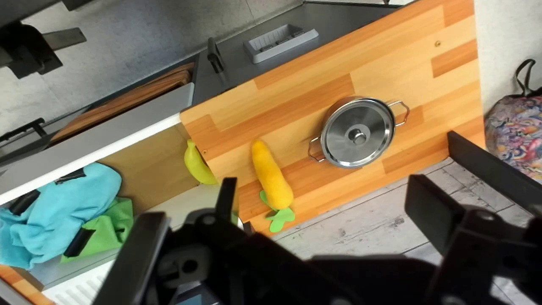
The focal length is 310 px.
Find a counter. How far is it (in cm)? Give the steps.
Location: (390, 63)
Endpoints: (212, 174), (478, 61)
Apparent span = sqrt((478 - 212)^2 + (174 - 61)^2) = 289 px
Physical span: about 39.1 cm
Distance from the camera = focal length * physical span / apparent span = 310 * 39.1 / 289 = 41.9 cm
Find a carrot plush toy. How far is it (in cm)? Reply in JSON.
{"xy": [271, 180], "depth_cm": 41.3}
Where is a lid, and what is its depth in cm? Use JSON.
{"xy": [357, 136], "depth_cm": 39.9}
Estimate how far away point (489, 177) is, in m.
0.400
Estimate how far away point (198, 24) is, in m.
0.870
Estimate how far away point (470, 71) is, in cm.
42.2
